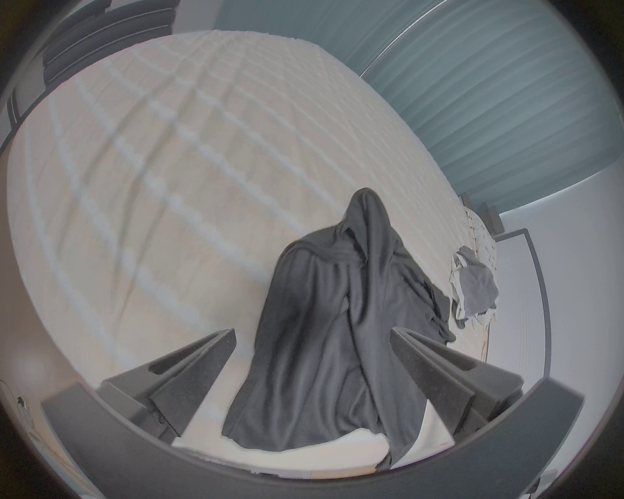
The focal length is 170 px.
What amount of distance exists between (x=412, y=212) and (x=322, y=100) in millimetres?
378

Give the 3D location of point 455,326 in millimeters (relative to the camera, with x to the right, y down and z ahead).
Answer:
(466, 252, 412)

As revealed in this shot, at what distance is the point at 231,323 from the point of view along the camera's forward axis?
0.146 meters

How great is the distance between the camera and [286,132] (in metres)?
0.249

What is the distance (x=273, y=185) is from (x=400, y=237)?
24.7cm

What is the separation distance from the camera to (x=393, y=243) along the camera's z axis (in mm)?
283

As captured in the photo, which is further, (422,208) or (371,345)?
(422,208)

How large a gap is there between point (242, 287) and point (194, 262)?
2.10 inches

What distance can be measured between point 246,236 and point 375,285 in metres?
0.176

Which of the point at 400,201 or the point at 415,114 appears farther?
the point at 415,114

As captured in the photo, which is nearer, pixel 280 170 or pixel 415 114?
pixel 280 170

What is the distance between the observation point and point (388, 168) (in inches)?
15.91

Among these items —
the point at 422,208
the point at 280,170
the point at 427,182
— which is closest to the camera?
the point at 280,170

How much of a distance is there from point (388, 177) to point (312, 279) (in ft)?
1.139

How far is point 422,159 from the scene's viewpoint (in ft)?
2.224

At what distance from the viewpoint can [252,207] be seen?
7.41 inches

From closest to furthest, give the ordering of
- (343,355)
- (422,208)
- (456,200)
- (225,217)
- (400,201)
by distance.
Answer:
1. (225,217)
2. (343,355)
3. (400,201)
4. (422,208)
5. (456,200)

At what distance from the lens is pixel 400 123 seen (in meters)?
0.711

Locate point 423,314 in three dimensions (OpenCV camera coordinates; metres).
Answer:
(0.233, 0.136, 0.299)

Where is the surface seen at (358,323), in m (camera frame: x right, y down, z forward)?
(0.063, 0.097, 0.207)

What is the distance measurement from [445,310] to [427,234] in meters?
0.214

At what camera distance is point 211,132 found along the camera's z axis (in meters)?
0.180

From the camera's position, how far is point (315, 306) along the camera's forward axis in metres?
0.190
